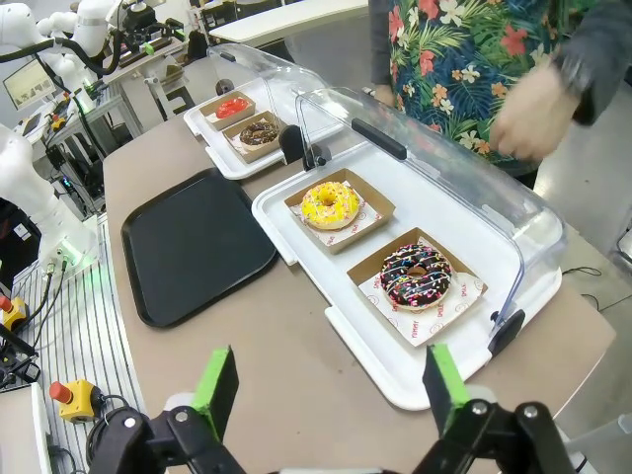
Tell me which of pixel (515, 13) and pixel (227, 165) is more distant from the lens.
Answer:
pixel (227, 165)
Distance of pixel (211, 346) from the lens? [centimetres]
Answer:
47.4 centimeters
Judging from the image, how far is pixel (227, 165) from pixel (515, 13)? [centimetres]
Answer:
63.2 centimeters
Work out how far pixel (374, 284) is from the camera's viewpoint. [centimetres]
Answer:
48.0 centimeters
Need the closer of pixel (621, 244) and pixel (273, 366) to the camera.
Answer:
pixel (273, 366)
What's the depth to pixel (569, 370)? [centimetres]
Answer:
34.3 centimeters
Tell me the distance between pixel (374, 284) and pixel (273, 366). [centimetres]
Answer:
17.5 centimeters
